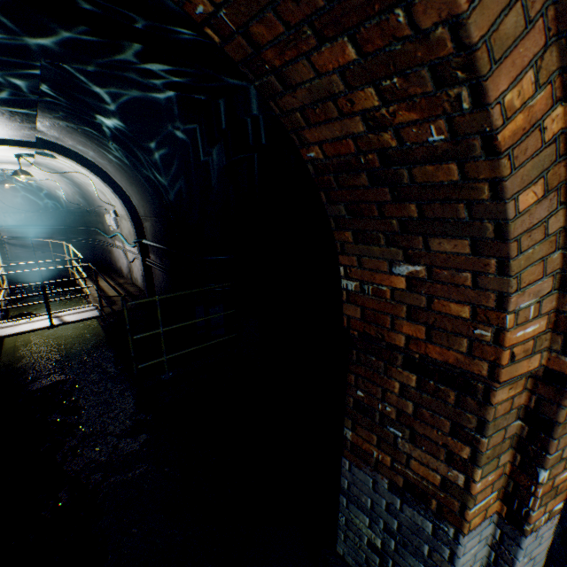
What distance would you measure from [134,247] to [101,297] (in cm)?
253

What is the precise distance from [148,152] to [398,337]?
4.38 m

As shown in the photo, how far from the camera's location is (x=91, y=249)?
1244cm

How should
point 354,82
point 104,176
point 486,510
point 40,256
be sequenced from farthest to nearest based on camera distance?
point 40,256, point 104,176, point 486,510, point 354,82

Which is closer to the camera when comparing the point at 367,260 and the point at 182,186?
the point at 367,260

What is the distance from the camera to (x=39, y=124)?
486 centimetres

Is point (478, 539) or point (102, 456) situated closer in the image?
point (478, 539)

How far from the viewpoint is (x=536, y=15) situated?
0.78m

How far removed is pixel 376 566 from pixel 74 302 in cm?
1223

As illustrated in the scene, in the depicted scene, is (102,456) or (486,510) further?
(102,456)

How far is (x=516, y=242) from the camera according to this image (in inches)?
41.9

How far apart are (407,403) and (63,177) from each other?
42.3ft

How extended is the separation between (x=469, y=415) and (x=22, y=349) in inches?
376

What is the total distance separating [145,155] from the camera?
439 cm

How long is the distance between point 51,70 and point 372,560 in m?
5.35

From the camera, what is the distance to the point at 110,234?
10.8 m

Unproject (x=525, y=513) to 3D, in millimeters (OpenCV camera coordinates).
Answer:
(1330, 1262, 1556)

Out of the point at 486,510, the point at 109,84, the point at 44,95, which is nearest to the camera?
the point at 486,510

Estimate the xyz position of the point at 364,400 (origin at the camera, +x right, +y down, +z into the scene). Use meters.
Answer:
(0.55, 0.80, 1.94)

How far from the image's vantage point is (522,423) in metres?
1.52

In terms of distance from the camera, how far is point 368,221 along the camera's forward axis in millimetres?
1440

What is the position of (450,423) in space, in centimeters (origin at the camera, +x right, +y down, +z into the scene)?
(90, 75, 153)

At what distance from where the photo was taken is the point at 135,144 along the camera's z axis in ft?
13.9
